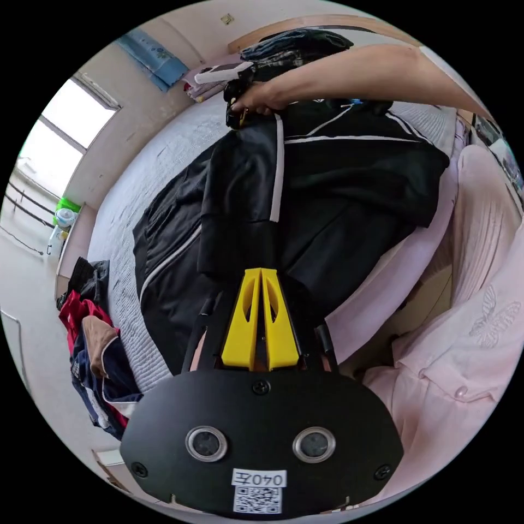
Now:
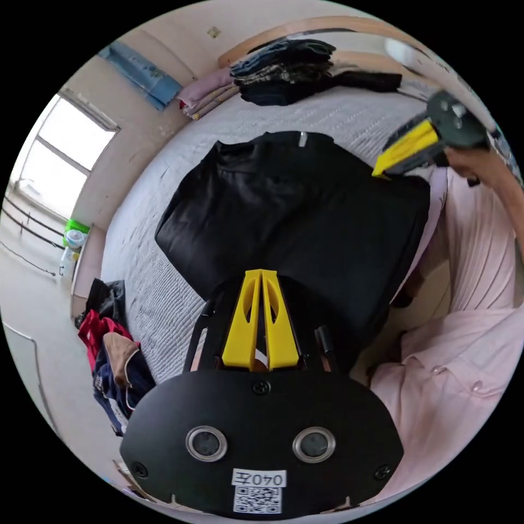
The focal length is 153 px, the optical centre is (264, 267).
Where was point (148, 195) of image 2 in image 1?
[143, 174]
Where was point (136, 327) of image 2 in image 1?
[116, 312]
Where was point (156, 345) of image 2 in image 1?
[137, 333]
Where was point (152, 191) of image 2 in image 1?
[146, 169]
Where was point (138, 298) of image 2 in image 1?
[122, 280]
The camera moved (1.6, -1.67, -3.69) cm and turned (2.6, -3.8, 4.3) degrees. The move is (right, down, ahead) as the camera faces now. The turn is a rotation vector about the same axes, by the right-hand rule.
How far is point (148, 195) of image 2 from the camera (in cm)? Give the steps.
Same point in image 1: (143, 174)
Lens distortion: too large to triangulate
Depth ≈ 76.1 cm
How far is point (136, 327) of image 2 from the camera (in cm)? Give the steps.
Same point in image 1: (116, 312)
Lens distortion: too large to triangulate
Depth ≈ 39.3 cm
